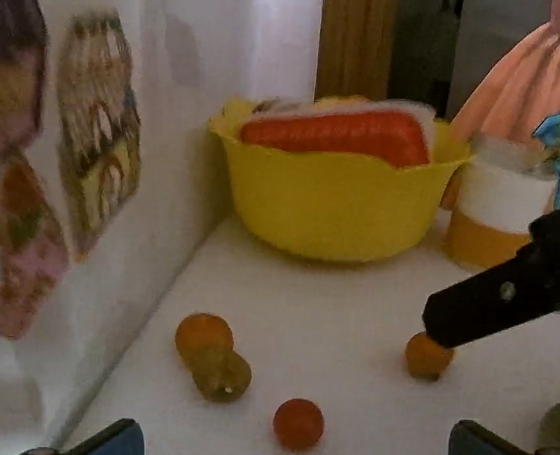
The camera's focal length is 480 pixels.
> What margin of depth does the spot at (285, 124) have over the spot at (180, 48) (millimetres)? No need to be exact.
84 mm
> Let me know the depth of the red fruit seen at (297, 423). (in millimetres) No need to be exact.
202 mm
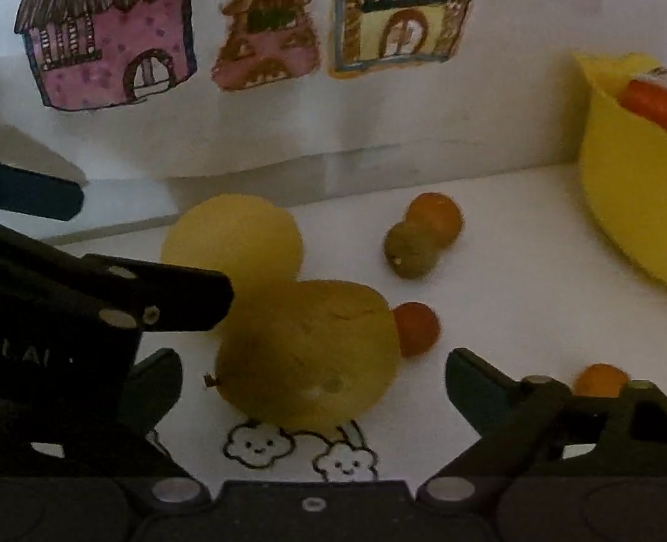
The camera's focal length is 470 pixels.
> What margin of depth does the yellow bowl seen at (666, 237) have over the large brownish-yellow fruit seen at (310, 355) (millimetres)? No need to be exact.
68 mm
> Let me know the depth of the small orange-red fruit seen at (417, 327). (in millimetres) No need to be exact.
197 mm
